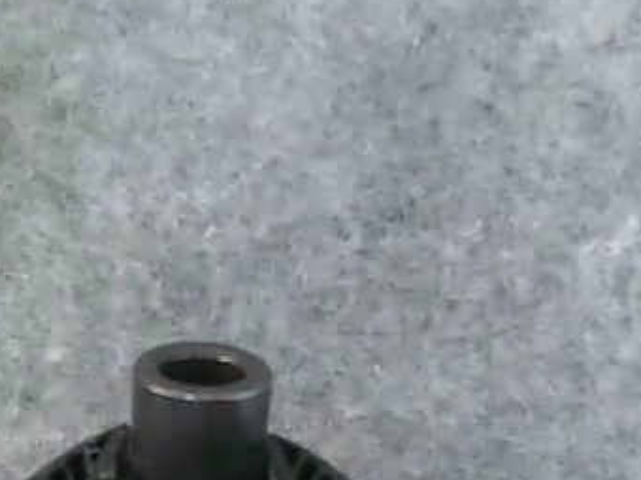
Give me the depth of the surface at (x=166, y=445).
a: 11.2 cm
b: 35.5 cm
c: 19.9 cm
a
Give me the depth of the surface at (x=547, y=204).
a: 16.9 cm
b: 8.2 cm
c: 5.7 cm
d: 11.8 cm
a
Give me the depth of the black sleeve seen at (x=198, y=435).
a: 11.1 cm
b: 7.4 cm
a
Give me the depth of the surface at (x=611, y=411).
a: 8.5 cm
b: 16.2 cm
b
Give me the depth of the surface at (x=4, y=441).
a: 14.5 cm
b: 10.3 cm
c: 7.3 cm
a
Give me the depth of the surface at (x=210, y=51).
a: 7.7 cm
b: 16.7 cm
b
Give the 3D distance separating the black sleeve seen at (x=198, y=435) and the surface at (x=611, y=411).
a: 6.0 cm
b: 8.5 cm
c: 17.1 cm
d: 12.1 cm
b
what depth is the surface at (x=389, y=287) at
a: 16.1 cm
b: 31.7 cm
a
